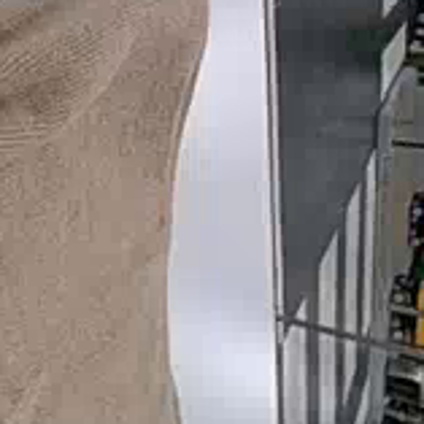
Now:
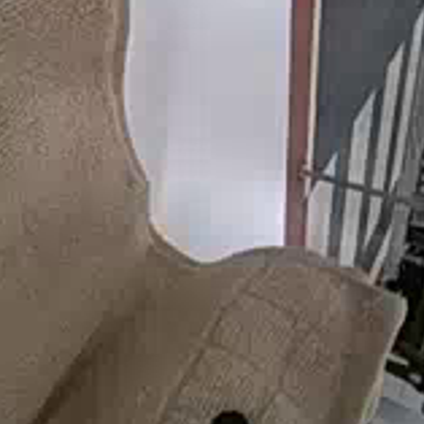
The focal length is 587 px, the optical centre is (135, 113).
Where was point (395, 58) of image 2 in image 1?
[352, 200]
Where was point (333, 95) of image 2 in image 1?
[297, 238]
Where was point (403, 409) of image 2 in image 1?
out of view
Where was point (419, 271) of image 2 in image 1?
out of view
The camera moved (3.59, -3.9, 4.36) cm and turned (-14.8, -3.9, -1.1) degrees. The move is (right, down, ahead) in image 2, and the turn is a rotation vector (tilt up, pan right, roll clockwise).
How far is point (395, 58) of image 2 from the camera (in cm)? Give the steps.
Same point in image 1: (352, 200)
Lens distortion: small
Without the rotation = (352, 200) rotated by (14.8, 3.9, 1.1) degrees = (397, 52)
Disparity in y = 52 - 58 = -6 px, too small to triangulate
Depth by eye ≈ 524.0 cm
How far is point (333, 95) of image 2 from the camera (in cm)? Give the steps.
Same point in image 1: (297, 238)
Lens distortion: small
Without the rotation = (297, 238) rotated by (14.8, 3.9, 1.1) degrees = (336, 89)
Disparity in y = 89 - 95 = -6 px, too small to triangulate
Depth by eye ≈ 390.0 cm
